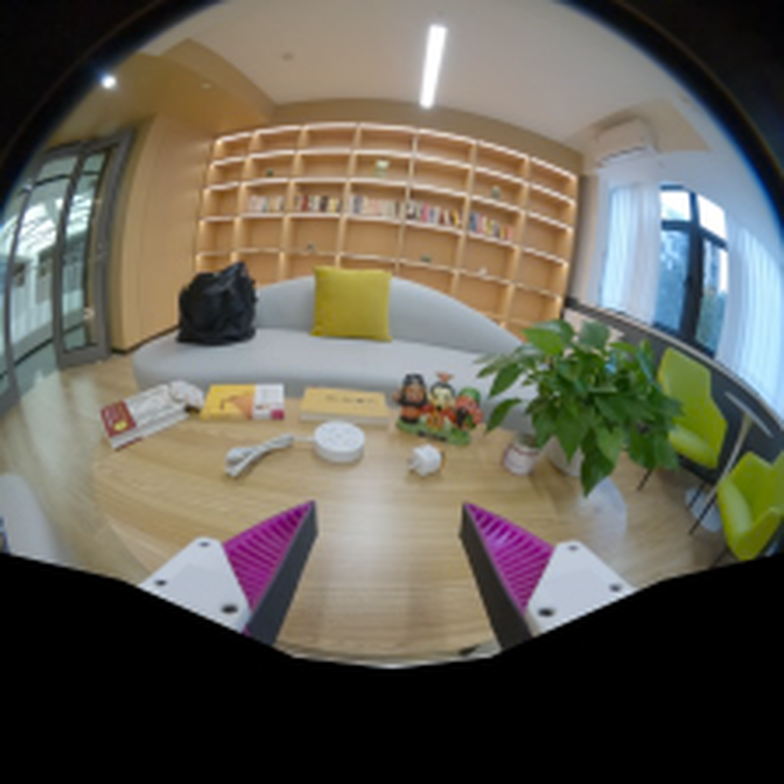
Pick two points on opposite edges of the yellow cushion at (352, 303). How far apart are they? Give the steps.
True span ≈ 35.0 cm
Edges: (318, 302), (388, 306)
Span in the image = √((388 - 318)² + (306 - 302)²) = 70 px
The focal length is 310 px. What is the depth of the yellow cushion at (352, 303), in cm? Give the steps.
Distance from the camera = focal length × true span / span in the image = 310 × 35.0 / 70 = 155.0 cm
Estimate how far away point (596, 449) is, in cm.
40.9
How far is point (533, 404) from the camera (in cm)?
61.1
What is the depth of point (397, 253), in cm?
264.8
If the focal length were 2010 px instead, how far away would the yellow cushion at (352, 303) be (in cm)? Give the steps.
Distance from the camera = focal length × true span / span in the image = 2010 × 35.0 / 70 = 1005.0 cm
